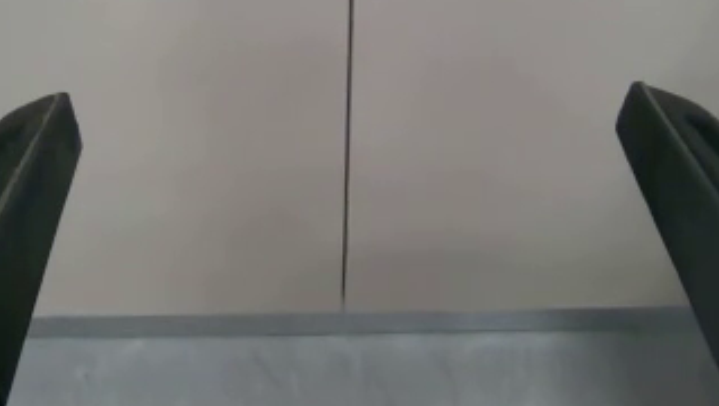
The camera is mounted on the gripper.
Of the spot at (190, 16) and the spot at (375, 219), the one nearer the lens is the spot at (190, 16).
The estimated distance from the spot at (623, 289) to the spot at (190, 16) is 52.7 cm.
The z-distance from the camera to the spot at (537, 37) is 56.6 cm.
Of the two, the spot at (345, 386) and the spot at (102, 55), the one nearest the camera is the spot at (102, 55).
